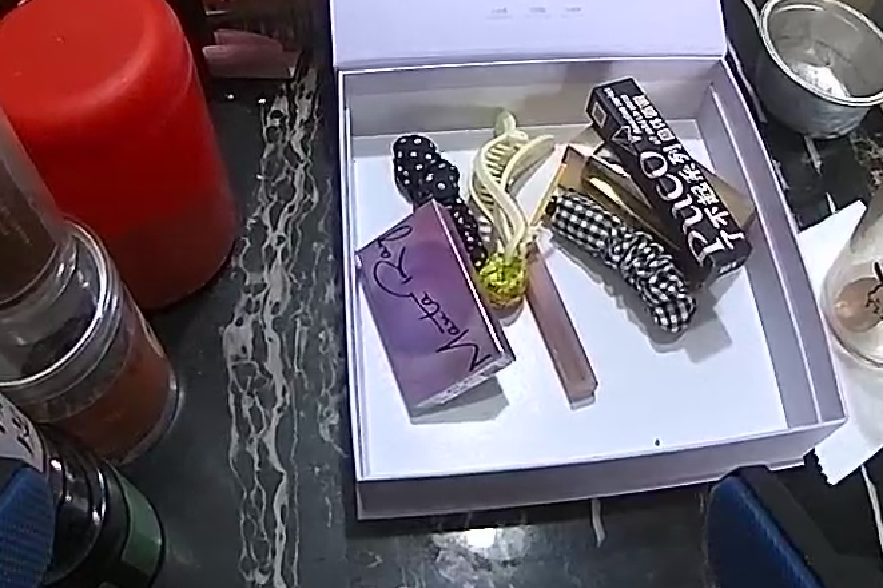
With respect to the purple packet at (x=438, y=330), the red canister at (x=96, y=83) is positioned to the left in the frame.
The way the red canister at (x=96, y=83) must go, vertically in the frame, to land at the purple packet at (x=438, y=330) is down.
